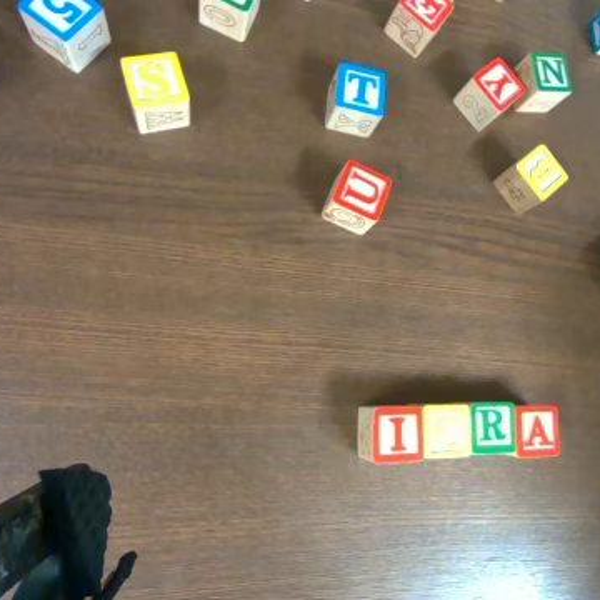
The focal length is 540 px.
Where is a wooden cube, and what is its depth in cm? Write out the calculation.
Position in the image: (154, 77)
Edges: (131, 98), (186, 84)
Size in the image = sqrt((186 - 131)**2 + (98 - 84)**2) = 57 px
Actual size ~ 3.0 cm
Distance = focal length * actual size / size in the image = 540 * 3.0 / 57 = 28.4 cm
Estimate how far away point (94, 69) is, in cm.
31.4
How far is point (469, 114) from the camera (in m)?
0.39
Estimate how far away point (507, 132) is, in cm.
39.9
